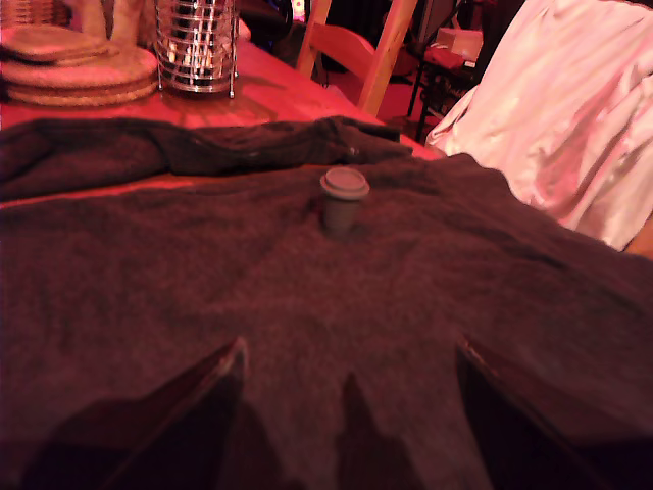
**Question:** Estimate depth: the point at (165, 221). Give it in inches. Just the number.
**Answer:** 12.7

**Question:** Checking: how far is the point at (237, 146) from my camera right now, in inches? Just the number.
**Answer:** 14.9

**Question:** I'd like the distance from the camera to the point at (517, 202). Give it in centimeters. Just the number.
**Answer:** 41.0

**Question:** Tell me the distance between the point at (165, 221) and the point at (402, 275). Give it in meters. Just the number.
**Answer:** 0.167

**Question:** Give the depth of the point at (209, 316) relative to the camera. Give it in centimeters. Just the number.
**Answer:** 25.1

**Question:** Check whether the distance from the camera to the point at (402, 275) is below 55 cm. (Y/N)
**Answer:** Y

